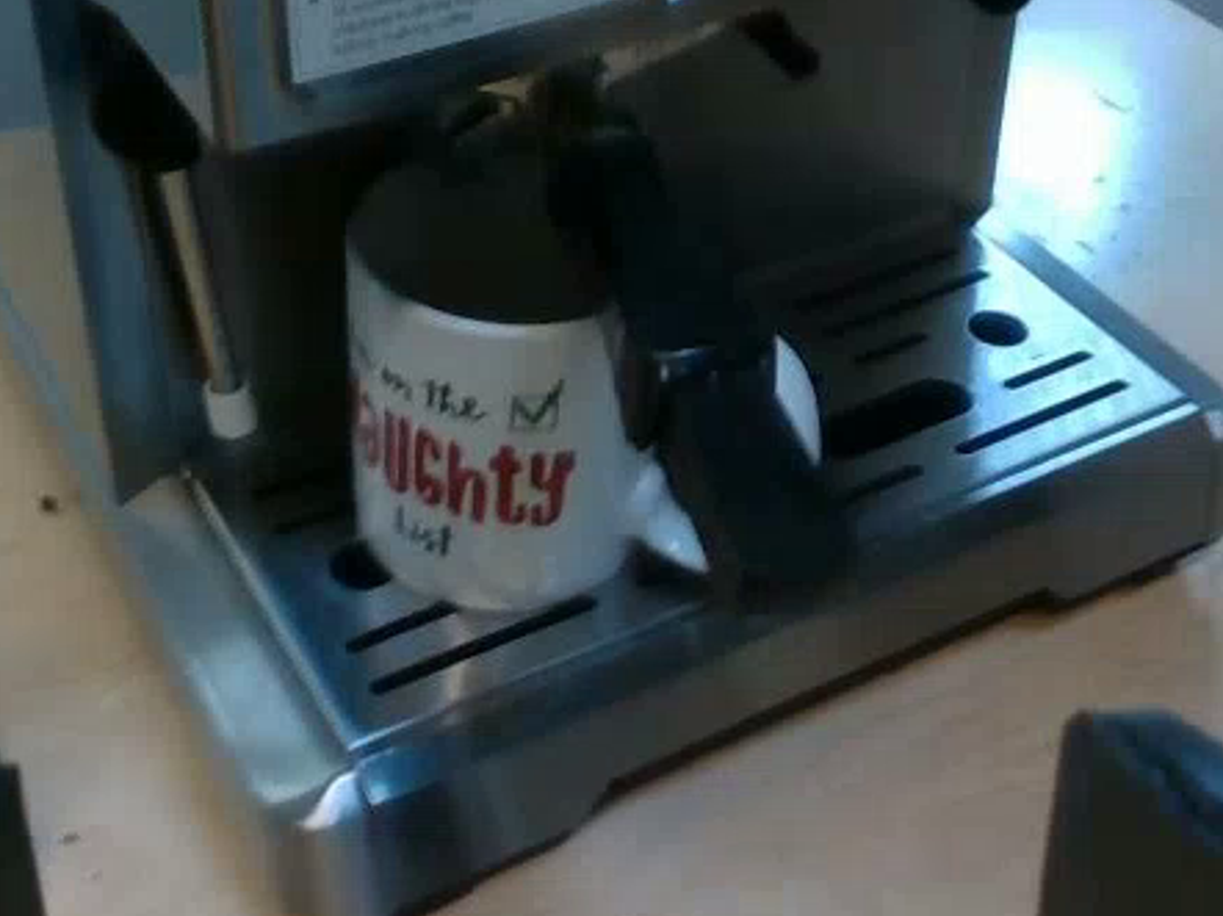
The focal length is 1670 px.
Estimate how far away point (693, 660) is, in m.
0.434
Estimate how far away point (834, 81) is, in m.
0.508
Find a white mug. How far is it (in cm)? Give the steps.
Pixel: (507, 491)
Endpoints: (461, 221), (545, 605)
Apparent size = √((545 - 461)² + (605 - 221)²) = 393 px
Actual size ≈ 10.2 cm
Distance = focal length · actual size / apparent size = 1670 · 10.2 / 393 = 43.3 cm
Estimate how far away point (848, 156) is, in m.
0.532
